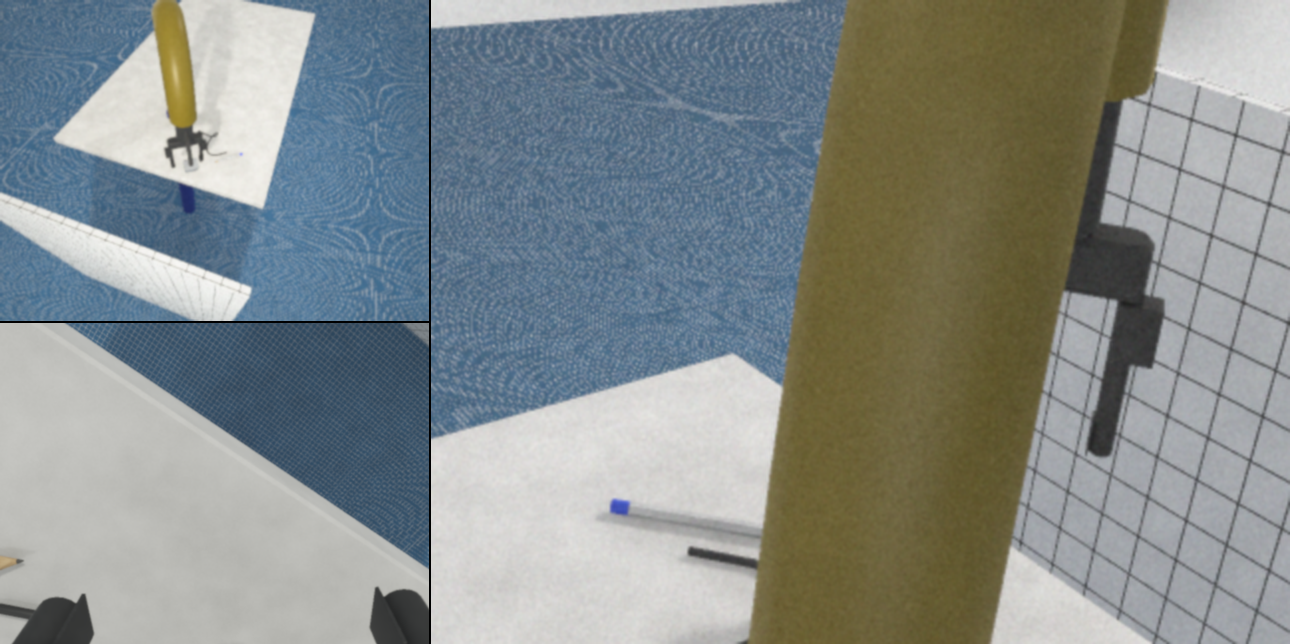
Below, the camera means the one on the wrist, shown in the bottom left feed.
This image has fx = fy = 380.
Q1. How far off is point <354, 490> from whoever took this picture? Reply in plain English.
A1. I'd say 46.1 inches.

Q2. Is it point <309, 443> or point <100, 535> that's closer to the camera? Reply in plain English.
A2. Should be point <100, 535>.

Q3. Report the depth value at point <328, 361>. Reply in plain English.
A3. It's 40.5 inches away.

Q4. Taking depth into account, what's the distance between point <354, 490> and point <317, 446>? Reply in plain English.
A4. My estimate is 7.7 inches.

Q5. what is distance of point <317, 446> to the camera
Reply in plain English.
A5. I'd estimate 44.2 inches.

